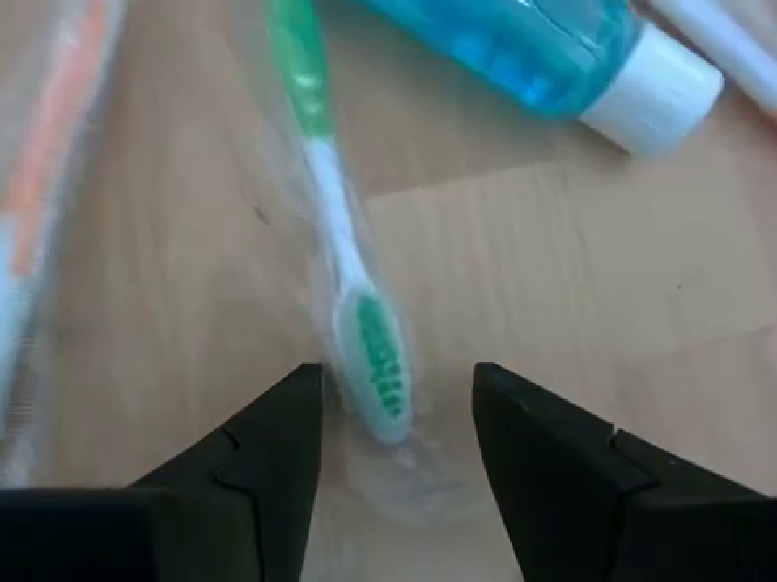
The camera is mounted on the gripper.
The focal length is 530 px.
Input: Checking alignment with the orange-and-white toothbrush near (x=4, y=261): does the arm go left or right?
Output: Left.
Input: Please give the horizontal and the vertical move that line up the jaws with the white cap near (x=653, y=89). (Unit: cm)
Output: 5.6 cm right, 5.8 cm up.
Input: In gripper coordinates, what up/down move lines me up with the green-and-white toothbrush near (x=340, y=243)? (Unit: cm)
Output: 2.5 cm up.
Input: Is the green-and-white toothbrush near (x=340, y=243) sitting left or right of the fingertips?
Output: Left.
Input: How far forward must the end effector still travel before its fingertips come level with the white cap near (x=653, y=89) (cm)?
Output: 2.5 cm.
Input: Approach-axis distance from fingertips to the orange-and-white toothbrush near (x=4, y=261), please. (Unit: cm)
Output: 0.9 cm.
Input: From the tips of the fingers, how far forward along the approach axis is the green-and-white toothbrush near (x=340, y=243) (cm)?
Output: 1.8 cm.
